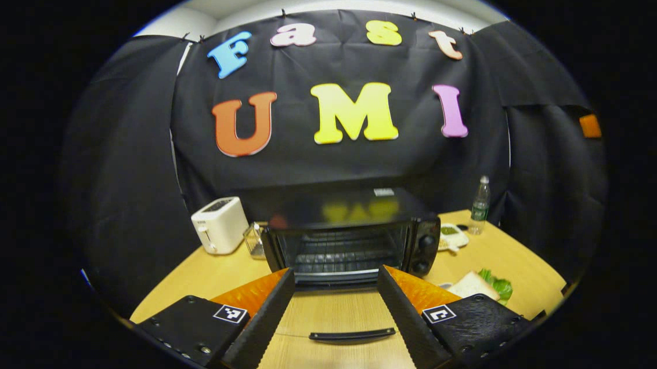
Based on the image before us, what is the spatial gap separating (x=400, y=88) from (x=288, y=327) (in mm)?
889

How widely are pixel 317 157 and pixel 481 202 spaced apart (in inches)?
21.97

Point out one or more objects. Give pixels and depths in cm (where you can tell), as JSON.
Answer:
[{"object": "wooden counter", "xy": [201, 277], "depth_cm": 35.1}, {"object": "black electric oven", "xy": [350, 233]}]

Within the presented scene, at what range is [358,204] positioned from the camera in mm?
371

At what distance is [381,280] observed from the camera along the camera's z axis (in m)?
0.124

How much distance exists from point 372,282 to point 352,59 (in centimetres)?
85.1

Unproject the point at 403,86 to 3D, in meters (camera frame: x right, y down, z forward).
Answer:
(0.290, -0.452, 0.602)

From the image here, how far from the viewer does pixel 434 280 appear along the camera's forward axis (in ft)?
0.988

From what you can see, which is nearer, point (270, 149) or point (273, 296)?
point (273, 296)

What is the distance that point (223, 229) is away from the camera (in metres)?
0.448

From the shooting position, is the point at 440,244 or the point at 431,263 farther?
the point at 440,244

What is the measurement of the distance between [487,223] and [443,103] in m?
0.558

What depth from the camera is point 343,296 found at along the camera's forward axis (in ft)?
1.015

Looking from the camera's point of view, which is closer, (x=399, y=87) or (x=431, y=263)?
(x=431, y=263)

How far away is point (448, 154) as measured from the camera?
2.047ft

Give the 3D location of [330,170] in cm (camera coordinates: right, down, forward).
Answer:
(0.7, -5.5, 64.1)

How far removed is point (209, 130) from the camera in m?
0.612

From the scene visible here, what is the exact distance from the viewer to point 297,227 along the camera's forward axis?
0.938 ft
